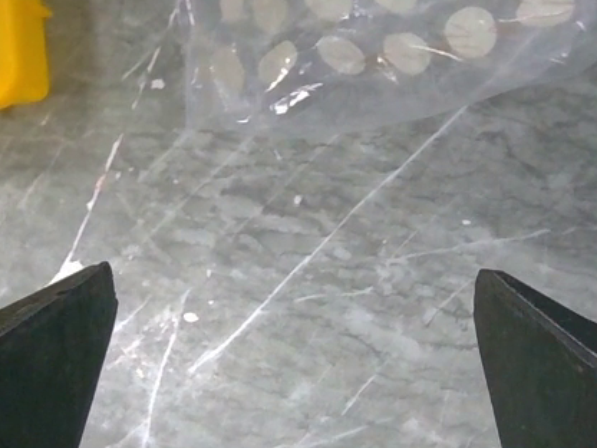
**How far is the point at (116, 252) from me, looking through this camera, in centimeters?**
Roughly 38.3 centimetres from the viewpoint.

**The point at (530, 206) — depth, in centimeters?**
I'd say 35.4 centimetres.

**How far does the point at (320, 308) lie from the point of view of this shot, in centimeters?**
I'd estimate 36.8 centimetres.

